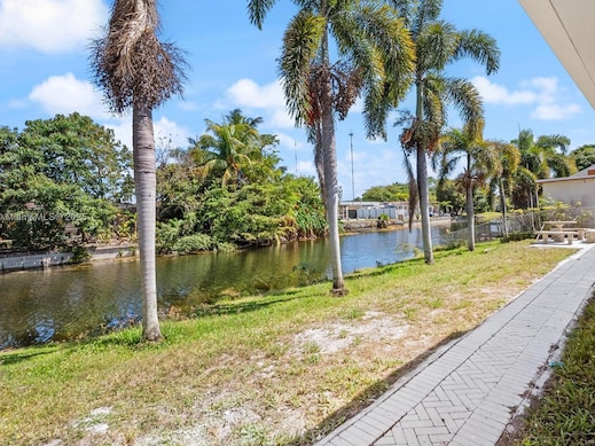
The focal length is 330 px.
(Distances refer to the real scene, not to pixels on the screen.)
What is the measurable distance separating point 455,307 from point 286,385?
365 cm

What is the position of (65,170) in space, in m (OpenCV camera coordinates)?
(-15.15, -3.47, 22.29)

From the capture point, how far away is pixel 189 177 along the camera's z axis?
27842 millimetres

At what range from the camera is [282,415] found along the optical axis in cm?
299

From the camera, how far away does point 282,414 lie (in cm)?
301

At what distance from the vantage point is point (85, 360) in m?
5.40

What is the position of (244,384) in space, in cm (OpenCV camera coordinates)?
(-57, 176, 368)

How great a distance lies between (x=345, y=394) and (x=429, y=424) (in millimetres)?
859

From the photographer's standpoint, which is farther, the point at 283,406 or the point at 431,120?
the point at 431,120

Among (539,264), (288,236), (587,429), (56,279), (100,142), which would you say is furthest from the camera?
(288,236)

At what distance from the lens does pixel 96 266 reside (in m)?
20.3

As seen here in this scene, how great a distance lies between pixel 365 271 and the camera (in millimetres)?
13040

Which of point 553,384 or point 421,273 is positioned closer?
point 553,384

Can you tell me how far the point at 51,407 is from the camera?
3.58m

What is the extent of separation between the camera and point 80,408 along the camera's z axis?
3.51m

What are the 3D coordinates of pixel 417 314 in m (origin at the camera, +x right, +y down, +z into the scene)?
(2.05, 1.55, 5.61)

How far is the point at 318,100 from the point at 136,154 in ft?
15.3

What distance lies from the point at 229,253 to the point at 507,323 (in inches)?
851

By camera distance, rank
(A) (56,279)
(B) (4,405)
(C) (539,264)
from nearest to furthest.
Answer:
1. (B) (4,405)
2. (C) (539,264)
3. (A) (56,279)

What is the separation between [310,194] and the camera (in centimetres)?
3440

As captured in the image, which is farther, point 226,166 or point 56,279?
point 226,166

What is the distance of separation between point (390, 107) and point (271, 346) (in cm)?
1003

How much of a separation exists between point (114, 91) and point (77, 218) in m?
18.6
